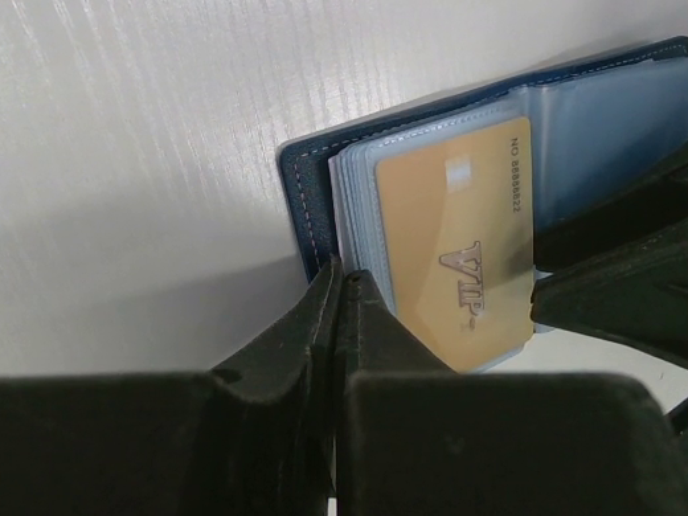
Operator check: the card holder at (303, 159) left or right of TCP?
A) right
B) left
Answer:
B)
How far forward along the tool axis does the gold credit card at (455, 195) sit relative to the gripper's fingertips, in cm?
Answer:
2.2 cm
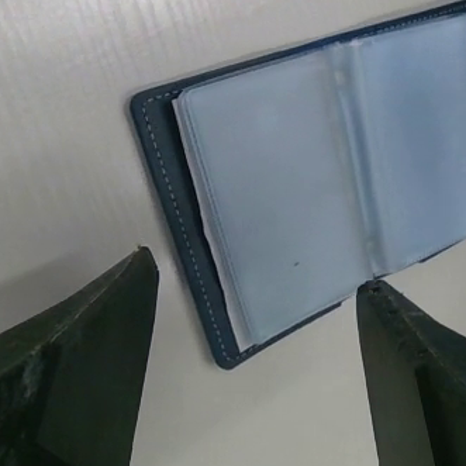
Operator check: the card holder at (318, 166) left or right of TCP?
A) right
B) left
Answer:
A)
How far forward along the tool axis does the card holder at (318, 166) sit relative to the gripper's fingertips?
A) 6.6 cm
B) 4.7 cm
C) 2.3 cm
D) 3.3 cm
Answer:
A)
